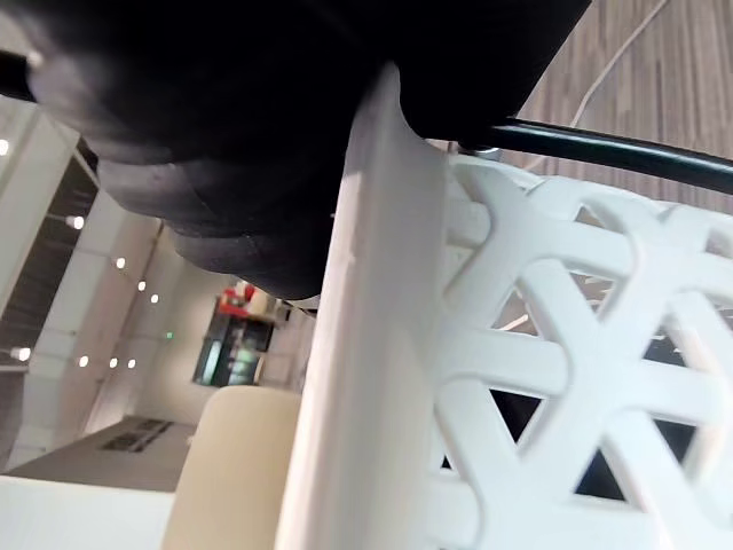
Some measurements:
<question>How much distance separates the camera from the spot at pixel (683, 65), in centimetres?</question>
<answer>Around 69.5 centimetres</answer>
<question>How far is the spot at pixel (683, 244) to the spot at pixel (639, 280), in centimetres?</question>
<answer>Around 1.2 centimetres</answer>
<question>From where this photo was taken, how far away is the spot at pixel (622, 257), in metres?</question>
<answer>Around 0.063 metres</answer>
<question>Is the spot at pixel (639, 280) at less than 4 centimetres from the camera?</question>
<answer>No</answer>
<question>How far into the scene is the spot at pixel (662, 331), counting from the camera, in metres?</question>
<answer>Around 0.061 metres</answer>
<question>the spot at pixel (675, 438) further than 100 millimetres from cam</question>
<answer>No</answer>
